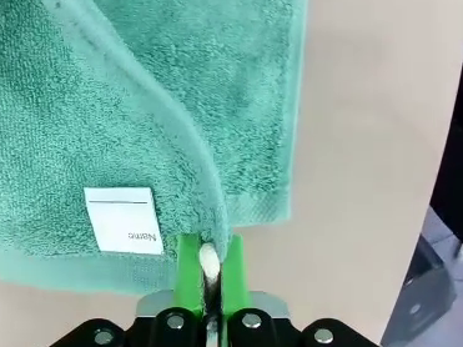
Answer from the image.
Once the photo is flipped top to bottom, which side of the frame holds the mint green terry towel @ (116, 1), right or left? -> Left
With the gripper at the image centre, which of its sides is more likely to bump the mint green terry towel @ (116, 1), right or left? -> Left
